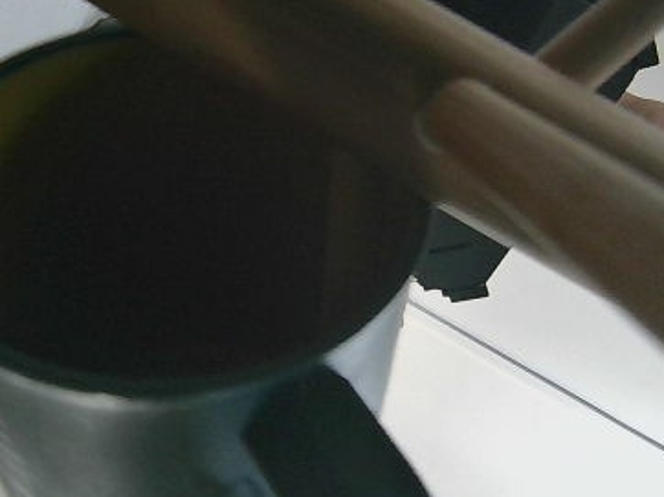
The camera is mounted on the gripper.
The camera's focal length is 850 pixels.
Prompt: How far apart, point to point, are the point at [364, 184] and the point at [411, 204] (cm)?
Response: 1.5 cm

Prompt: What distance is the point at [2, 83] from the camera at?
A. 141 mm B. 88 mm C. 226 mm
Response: A.

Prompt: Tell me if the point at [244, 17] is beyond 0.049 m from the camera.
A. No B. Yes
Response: B.

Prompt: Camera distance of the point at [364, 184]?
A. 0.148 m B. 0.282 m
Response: A.

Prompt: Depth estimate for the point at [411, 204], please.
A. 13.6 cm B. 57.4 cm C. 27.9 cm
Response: A.

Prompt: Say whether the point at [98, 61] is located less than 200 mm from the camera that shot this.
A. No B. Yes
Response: B.

